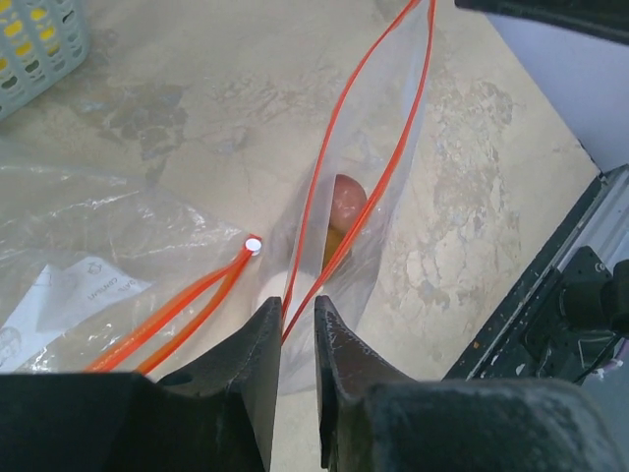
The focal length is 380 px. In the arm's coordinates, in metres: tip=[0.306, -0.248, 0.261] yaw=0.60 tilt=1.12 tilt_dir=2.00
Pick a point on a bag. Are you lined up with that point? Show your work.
Bag: pixel (370, 115)
Spot straight below the gripper: (224, 327)
Gap right in the picture ≈ 0.162 m
Gap up in the picture ≈ 0.262 m
Picture right, in the arm's axes = (cos(yaw), sin(yaw)) = (cos(0.60), sin(0.60)) = (0.825, 0.565)
Picture up, in the arm's axes = (-sin(yaw), cos(yaw)) = (-0.565, 0.825)
Move = gap right × picture right + gap up × picture up = 0.162 × (0.825, 0.565) + 0.262 × (-0.565, 0.825) = (-0.014, 0.308) m
Goal = tip + move = (0.306, -0.248) + (-0.014, 0.308) = (0.292, 0.060) m
Distance to move = √((-0.014)² + 0.308²) = 0.308 m
Lined up (within 0.02 m)? 0.308 ≥ 0.02, so no
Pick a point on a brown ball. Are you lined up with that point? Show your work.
Brown ball: pixel (350, 197)
Spot straight below the gripper: (224, 327)
Gap right in the picture ≈ 0.114 m
Gap up in the picture ≈ 0.131 m
Picture right, in the arm's axes = (cos(yaw), sin(yaw)) = (cos(0.60), sin(0.60)) = (0.825, 0.565)
Picture up, in the arm's axes = (-sin(yaw), cos(yaw)) = (-0.565, 0.825)
Move = gap right × picture right + gap up × picture up = 0.114 × (0.825, 0.565) + 0.131 × (-0.565, 0.825) = (0.020, 0.172) m
Goal = tip + move = (0.306, -0.248) + (0.020, 0.172) = (0.326, -0.076) m
Distance to move = √(0.020² + 0.172²) = 0.173 m
Lined up (within 0.02 m)? 0.173 ≥ 0.02, so no
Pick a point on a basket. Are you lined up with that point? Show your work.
Basket: pixel (44, 36)
Spot straight below the gripper: (224, 327)
Gap right in the picture ≈ -0.162 m
Gap up in the picture ≈ 0.216 m
Picture right, in the arm's axes = (cos(yaw), sin(yaw)) = (cos(0.60), sin(0.60)) = (0.825, 0.565)
Picture up, in the arm's axes = (-sin(yaw), cos(yaw)) = (-0.565, 0.825)
Move = gap right × picture right + gap up × picture up = -0.162 × (0.825, 0.565) + 0.216 × (-0.565, 0.825) = (-0.256, 0.087) m
Goal = tip + move = (0.306, -0.248) + (-0.256, 0.087) = (0.050, -0.161) m
Distance to move = √((-0.256)² + 0.087²) = 0.270 m
Lined up (within 0.02 m)? 0.270 ≥ 0.02, so no
